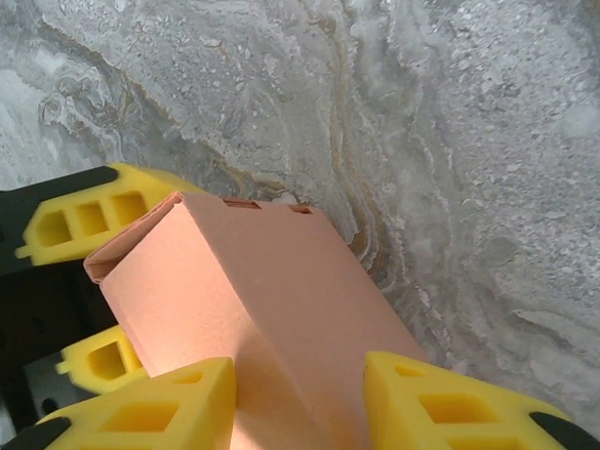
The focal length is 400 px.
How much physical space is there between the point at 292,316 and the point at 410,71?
12.0 cm

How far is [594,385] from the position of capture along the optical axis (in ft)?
0.476

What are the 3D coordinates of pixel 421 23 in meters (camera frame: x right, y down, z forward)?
(0.051, -0.085, 0.168)

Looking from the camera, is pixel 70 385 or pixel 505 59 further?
pixel 505 59

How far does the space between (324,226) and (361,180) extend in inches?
1.05

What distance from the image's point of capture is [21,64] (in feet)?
1.001

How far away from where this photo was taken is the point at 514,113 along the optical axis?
15.3 centimetres

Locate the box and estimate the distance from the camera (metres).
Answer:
(263, 302), 0.102 metres

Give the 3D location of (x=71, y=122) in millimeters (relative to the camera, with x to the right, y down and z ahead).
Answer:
(-162, -73, 279)

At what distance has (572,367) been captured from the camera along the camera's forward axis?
14.8cm

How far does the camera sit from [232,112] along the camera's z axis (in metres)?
0.214

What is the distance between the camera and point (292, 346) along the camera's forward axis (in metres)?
0.098

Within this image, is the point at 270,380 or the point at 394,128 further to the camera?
the point at 394,128

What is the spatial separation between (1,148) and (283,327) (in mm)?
339

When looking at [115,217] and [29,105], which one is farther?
[29,105]

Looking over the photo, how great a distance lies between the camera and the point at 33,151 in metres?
0.302

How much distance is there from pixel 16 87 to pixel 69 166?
0.093 metres

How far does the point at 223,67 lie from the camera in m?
0.216
